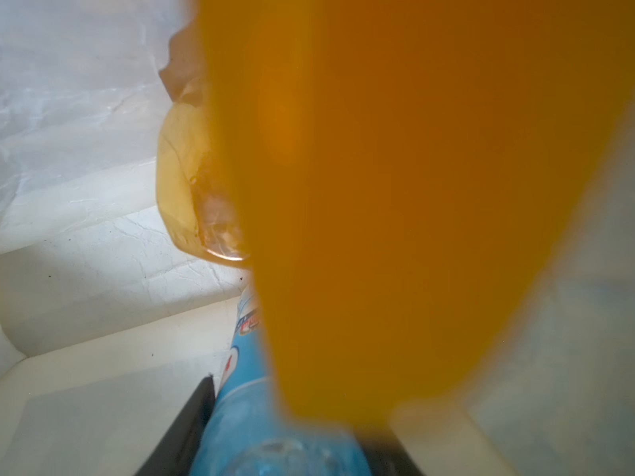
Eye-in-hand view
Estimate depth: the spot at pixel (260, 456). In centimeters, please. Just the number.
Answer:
5.6
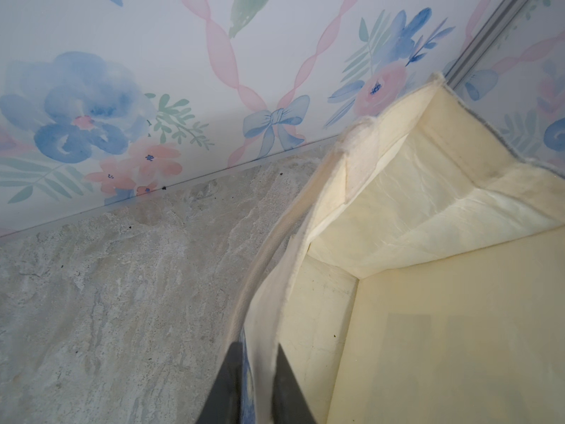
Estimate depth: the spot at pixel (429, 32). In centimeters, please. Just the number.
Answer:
50.9
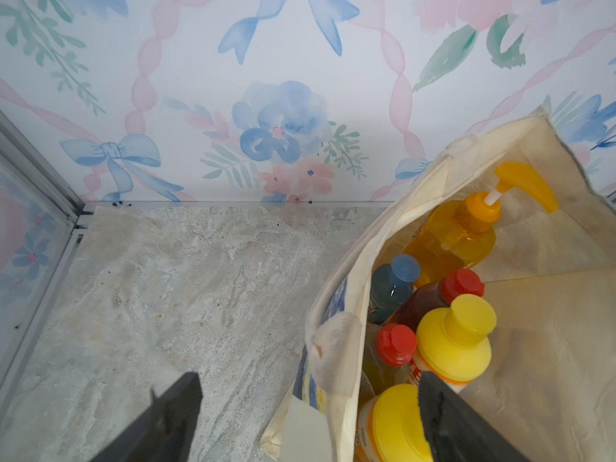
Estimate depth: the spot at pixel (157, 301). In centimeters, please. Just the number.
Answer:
39.6
